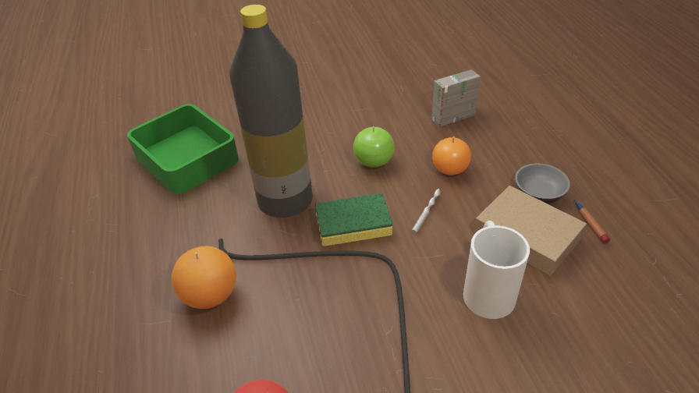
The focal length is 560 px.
The bottle near (271, 118) has a depth from the camera of 73 cm.
For the spot at pixel (377, 112) versus the spot at pixel (394, 265), closer to the camera is the spot at pixel (394, 265).
Looking at the spot at pixel (309, 377) and the tray near (182, 145), the one further back is the tray near (182, 145).
The camera sees the box near (455, 97) at a depth of 97 cm.
The spot at pixel (417, 117) sits 103 cm from the camera.
The image puts the spot at pixel (545, 239) at a depth of 76 cm.
The estimated distance from the spot at pixel (569, 281) to the spot at pixel (309, 377) is 36 cm.
In this image, the depth of the spot at pixel (569, 281) is roughly 74 cm.
